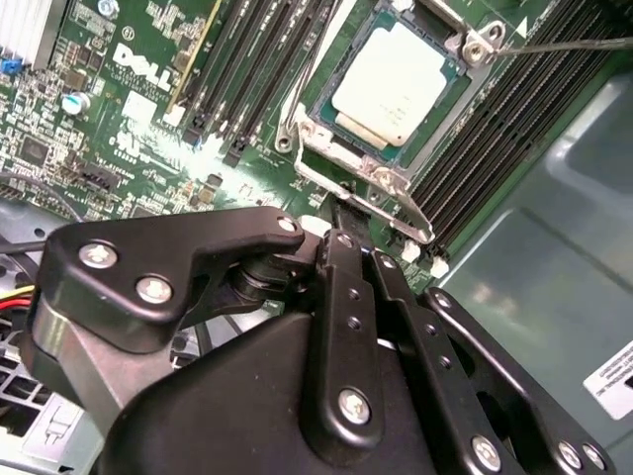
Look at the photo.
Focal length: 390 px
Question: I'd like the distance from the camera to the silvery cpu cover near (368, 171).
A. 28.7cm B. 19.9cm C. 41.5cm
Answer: B

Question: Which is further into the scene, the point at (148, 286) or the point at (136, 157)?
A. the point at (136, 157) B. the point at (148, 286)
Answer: A

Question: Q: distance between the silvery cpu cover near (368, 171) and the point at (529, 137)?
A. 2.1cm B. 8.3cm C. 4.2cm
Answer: B

